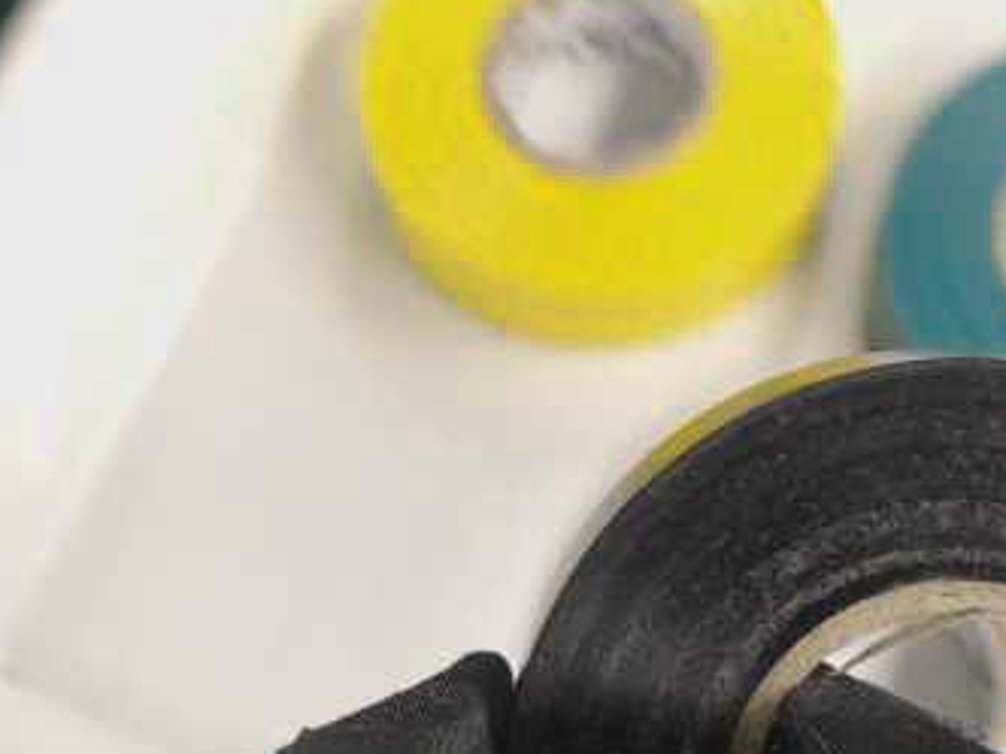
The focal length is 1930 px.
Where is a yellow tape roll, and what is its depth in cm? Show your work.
Pixel: (598, 101)
Edge pixels: (368, 131), (831, 131)
Apparent span = 831 - 368 = 463 px
Physical span ≈ 7.0 cm
Distance = focal length · physical span / apparent span = 1930 · 7.0 / 463 = 29.2 cm
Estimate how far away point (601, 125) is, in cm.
31.1
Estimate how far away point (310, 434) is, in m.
0.299
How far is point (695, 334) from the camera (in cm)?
30.2
